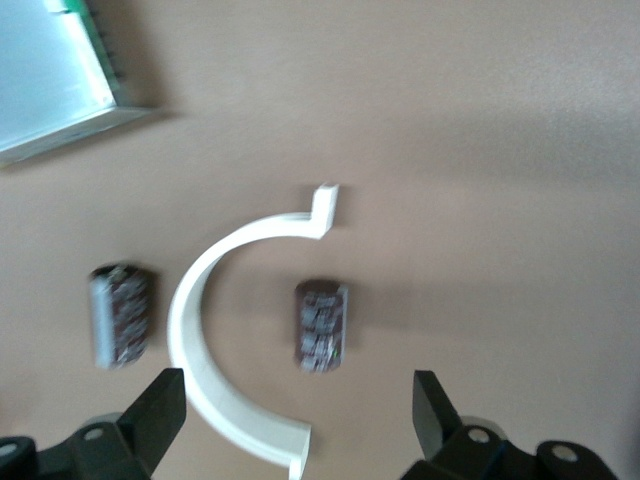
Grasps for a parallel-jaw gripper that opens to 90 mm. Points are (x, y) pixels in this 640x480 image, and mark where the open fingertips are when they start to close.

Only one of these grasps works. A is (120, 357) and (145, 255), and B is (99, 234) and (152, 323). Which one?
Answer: A

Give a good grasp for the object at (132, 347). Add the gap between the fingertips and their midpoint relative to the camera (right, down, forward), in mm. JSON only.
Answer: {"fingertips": [[86, 304], [173, 321]], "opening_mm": 64, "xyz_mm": [-130, 46, 259]}

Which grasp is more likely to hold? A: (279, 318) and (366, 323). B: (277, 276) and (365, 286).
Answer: A

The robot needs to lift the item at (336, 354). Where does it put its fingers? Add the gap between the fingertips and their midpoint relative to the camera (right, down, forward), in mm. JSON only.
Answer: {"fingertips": [[282, 320], [363, 324]], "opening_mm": 50, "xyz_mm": [-1, 48, 240]}

